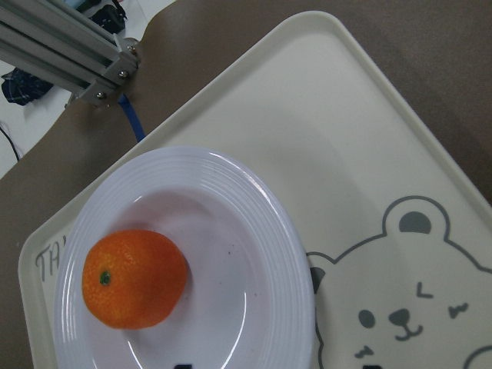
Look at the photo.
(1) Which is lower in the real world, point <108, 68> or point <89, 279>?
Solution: point <108, 68>
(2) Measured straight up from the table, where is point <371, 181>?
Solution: 0.0 in
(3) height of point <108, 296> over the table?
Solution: 2.5 in
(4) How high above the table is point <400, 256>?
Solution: 0.0 in
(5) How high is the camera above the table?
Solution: 9.2 in
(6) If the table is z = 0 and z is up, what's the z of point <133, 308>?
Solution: 2.1 in
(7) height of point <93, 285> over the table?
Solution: 2.6 in
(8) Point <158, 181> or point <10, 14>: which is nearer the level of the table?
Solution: point <158, 181>
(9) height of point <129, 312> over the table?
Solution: 2.1 in
